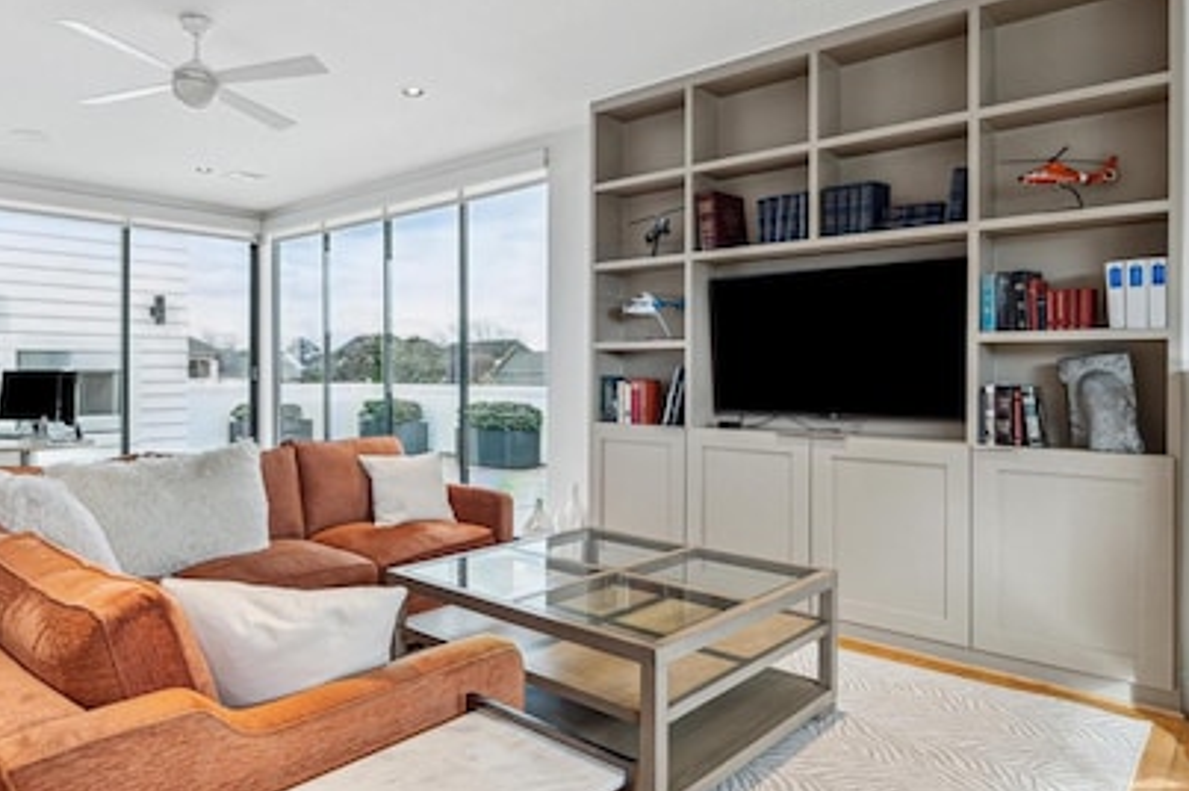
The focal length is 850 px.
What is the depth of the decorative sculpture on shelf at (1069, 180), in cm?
316.8
